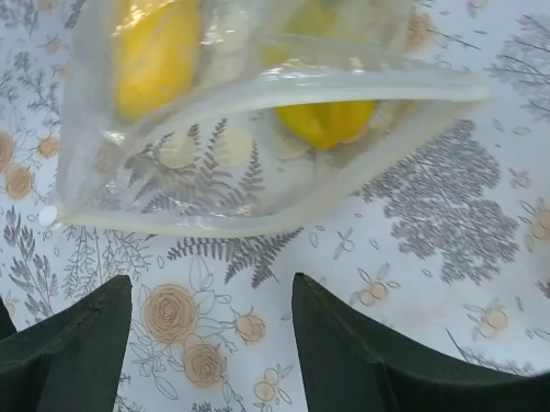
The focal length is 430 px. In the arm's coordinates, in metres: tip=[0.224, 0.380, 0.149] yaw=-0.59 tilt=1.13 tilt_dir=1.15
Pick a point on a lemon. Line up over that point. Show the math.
Lemon: at (157, 33)
Spot straight below the gripper: (283, 306)
Error right in the picture ≈ -0.066 m
Error up in the picture ≈ 0.172 m
Picture right, in the arm's axes = (cos(yaw), sin(yaw)) = (cos(-0.59), sin(-0.59)) = (0.831, -0.556)
Picture up, in the arm's axes = (-sin(yaw), cos(yaw)) = (0.556, 0.831)
Move = error right * picture right + error up * picture up = -0.066 * (0.831, -0.556) + 0.172 * (0.556, 0.831) = (0.041, 0.180) m
Target = tip + move = (0.224, 0.380) + (0.041, 0.180) = (0.265, 0.560) m
Distance to move = sqrt(0.041^2 + 0.180^2) = 0.185 m
Lined up already (within 0.02 m)? 0.185 >= 0.02, so no
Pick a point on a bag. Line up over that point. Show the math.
Bag: at (250, 133)
Spot straight below the gripper: (283, 306)
Error right in the picture ≈ -0.017 m
Error up in the picture ≈ 0.116 m
Picture right, in the arm's axes = (cos(yaw), sin(yaw)) = (cos(-0.59), sin(-0.59)) = (0.831, -0.556)
Picture up, in the arm's axes = (-sin(yaw), cos(yaw)) = (0.556, 0.831)
Move = error right * picture right + error up * picture up = -0.017 * (0.831, -0.556) + 0.116 * (0.556, 0.831) = (0.050, 0.106) m
Target = tip + move = (0.224, 0.380) + (0.050, 0.106) = (0.274, 0.486) m
Distance to move = sqrt(0.050^2 + 0.106^2) = 0.117 m
Lined up already (within 0.02 m)? 0.117 >= 0.02, so no
